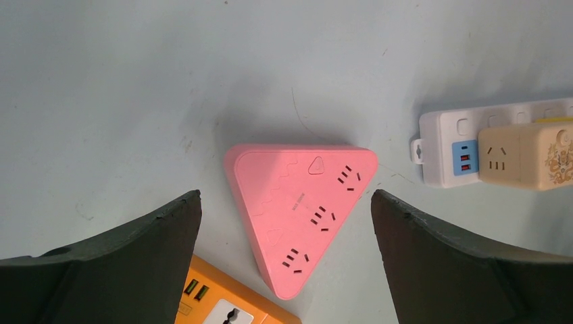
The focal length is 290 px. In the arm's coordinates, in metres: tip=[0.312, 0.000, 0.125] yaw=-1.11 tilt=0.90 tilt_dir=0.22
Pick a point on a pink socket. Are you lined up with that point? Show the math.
Pink socket: pixel (301, 217)
Going straight down, the gripper lands at: (259, 187)
Gap right in the image ~ 0.037 m
Gap up in the image ~ -0.025 m
Image right, in the arm's axes = (cos(yaw), sin(yaw)) = (cos(-1.11), sin(-1.11)) = (0.445, -0.896)
Image up, in the arm's axes = (-sin(yaw), cos(yaw)) = (0.896, 0.445)
Move = gap right * image right + gap up * image up = 0.037 * (0.445, -0.896) + (-0.025) * (0.896, 0.445) = (-0.006, -0.044) m
Target = tip + move = (0.312, 0.000) + (-0.006, -0.044) = (0.306, -0.044) m
Length of the move = sqrt((-0.006)**2 + (-0.044)**2) = 0.044 m
Lined up (within 0.02 m)? 0.044 >= 0.02, so no
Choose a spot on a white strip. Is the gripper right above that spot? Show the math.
White strip: pixel (446, 145)
Going straight down, the gripper lands at: (259, 187)
Gap right in the image ~ 0.190 m
Gap up in the image ~ 0.035 m
Image right, in the arm's axes = (cos(yaw), sin(yaw)) = (cos(-1.11), sin(-1.11)) = (0.445, -0.896)
Image up, in the arm's axes = (-sin(yaw), cos(yaw)) = (0.896, 0.445)
Move = gap right * image right + gap up * image up = 0.190 * (0.445, -0.896) + 0.035 * (0.896, 0.445) = (0.116, -0.155) m
Target = tip + move = (0.312, 0.000) + (0.116, -0.155) = (0.428, -0.155) m
Length of the move = sqrt(0.116**2 + (-0.155)**2) = 0.194 m
Lined up (within 0.02 m)? 0.194 >= 0.02, so no
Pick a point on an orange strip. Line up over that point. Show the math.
Orange strip: pixel (223, 306)
Going straight down, the gripper lands at: (259, 187)
Gap right in the image ~ -0.025 m
Gap up in the image ~ -0.094 m
Image right, in the arm's axes = (cos(yaw), sin(yaw)) = (cos(-1.11), sin(-1.11)) = (0.445, -0.896)
Image up, in the arm's axes = (-sin(yaw), cos(yaw)) = (0.896, 0.445)
Move = gap right * image right + gap up * image up = -0.025 * (0.445, -0.896) + (-0.094) * (0.896, 0.445) = (-0.095, -0.019) m
Target = tip + move = (0.312, 0.000) + (-0.095, -0.019) = (0.217, -0.019) m
Length of the move = sqrt((-0.095)**2 + (-0.019)**2) = 0.097 m
Lined up before moving (within 0.02 m)? 0.097 >= 0.02, so no
